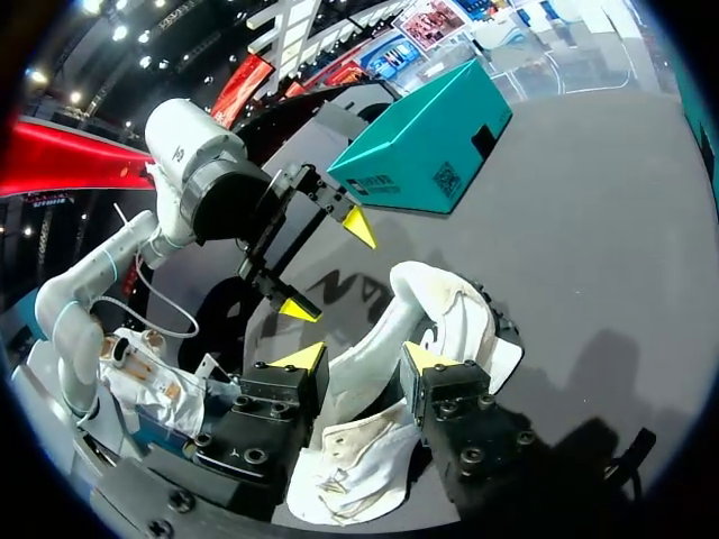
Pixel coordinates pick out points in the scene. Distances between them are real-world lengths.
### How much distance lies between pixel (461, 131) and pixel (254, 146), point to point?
around 247 centimeters

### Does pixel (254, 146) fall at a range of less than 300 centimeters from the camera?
yes

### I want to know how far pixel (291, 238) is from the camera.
around 254 centimeters

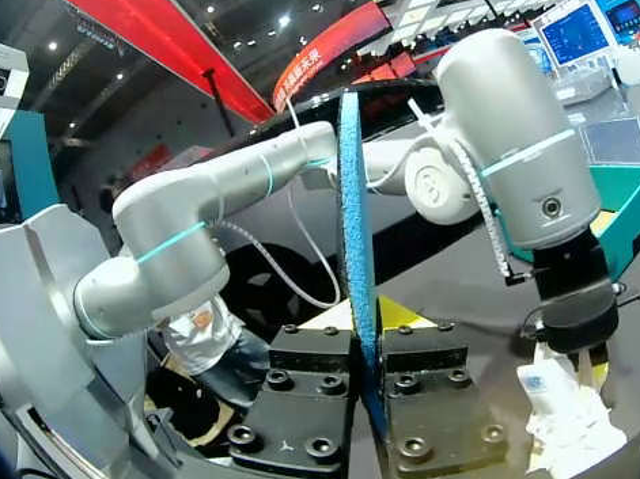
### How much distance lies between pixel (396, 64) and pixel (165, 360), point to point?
around 719 centimeters

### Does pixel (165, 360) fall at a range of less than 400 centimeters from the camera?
yes

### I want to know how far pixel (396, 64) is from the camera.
around 588 centimeters

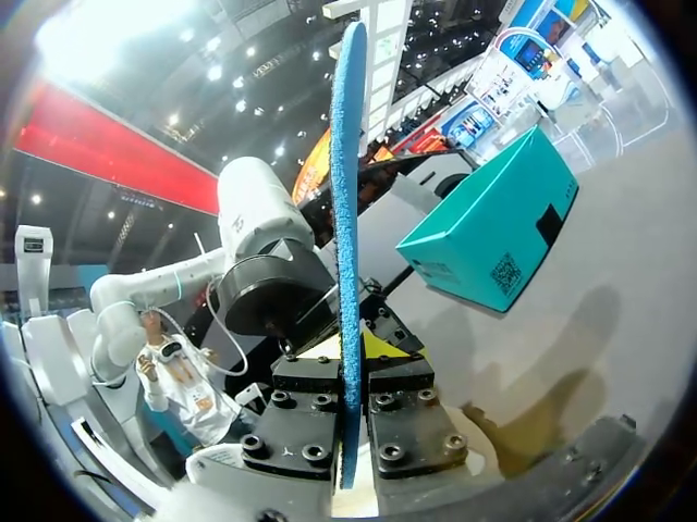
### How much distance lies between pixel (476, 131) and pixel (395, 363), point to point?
around 770 centimeters

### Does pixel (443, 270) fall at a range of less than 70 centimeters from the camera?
yes

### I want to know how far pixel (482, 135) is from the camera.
around 550 centimeters

